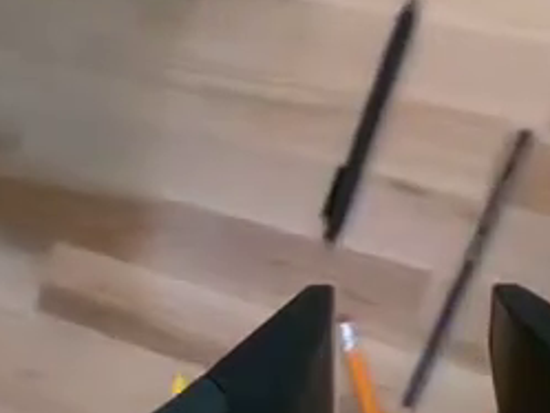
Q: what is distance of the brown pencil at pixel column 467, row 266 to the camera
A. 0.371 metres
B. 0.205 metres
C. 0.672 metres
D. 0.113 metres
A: A
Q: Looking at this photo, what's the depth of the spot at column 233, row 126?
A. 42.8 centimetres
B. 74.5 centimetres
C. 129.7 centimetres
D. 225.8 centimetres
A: A
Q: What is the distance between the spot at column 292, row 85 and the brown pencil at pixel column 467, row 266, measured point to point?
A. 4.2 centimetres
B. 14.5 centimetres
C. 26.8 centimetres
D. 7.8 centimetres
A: B
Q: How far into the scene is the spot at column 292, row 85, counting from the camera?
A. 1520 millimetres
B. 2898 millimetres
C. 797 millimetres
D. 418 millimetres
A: D
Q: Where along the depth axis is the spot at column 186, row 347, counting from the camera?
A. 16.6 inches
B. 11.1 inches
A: A
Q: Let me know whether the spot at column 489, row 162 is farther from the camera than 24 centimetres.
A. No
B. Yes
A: B
